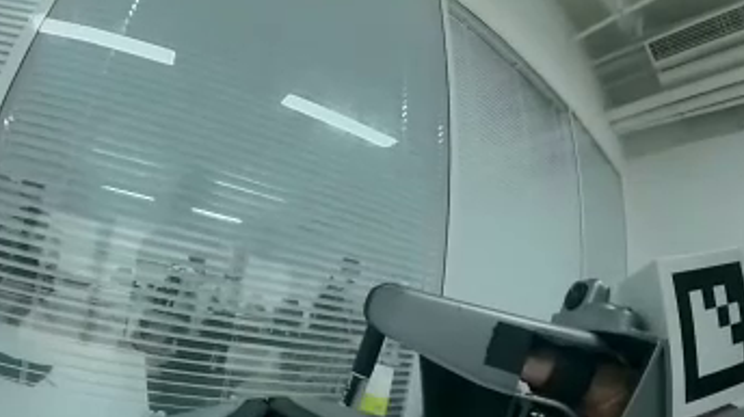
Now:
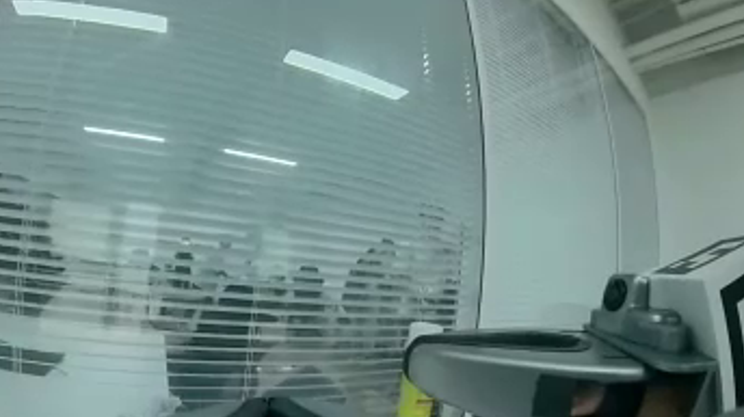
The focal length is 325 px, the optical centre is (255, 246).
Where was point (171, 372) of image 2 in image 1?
[151, 390]
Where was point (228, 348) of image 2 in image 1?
[206, 374]
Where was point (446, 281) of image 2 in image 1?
hidden
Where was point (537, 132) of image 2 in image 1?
[503, 197]
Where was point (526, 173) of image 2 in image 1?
[488, 235]
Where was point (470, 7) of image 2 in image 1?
[451, 81]
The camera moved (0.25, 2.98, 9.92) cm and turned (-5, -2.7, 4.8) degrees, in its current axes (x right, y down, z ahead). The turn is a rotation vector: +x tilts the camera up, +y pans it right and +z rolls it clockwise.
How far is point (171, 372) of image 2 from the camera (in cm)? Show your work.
In image 1: (151, 390)
Lens distortion: too large to triangulate
Estimated depth ≈ 48.0 cm
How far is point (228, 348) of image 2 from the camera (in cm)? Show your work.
In image 1: (206, 374)
Lens distortion: small
Corrected for the turn = (206, 374) rotated by (5, 2.7, -4.8) degrees = (232, 345)
Shift in x = 232 - 228 = 4 px, too small to triangulate
Estimated depth ≈ 50.5 cm
